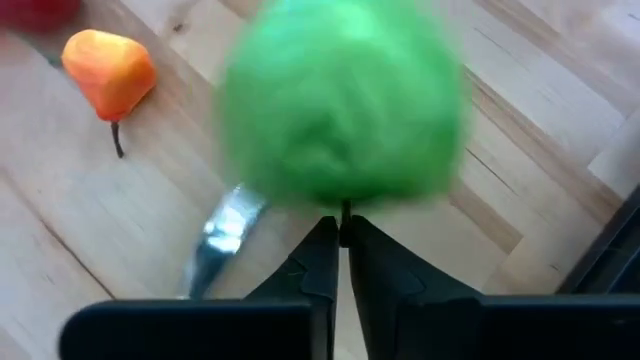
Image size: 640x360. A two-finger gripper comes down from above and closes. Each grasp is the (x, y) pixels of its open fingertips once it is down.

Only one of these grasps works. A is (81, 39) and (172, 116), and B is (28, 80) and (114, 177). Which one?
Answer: A

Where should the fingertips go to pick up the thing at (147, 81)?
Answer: [[85, 27], [159, 142]]

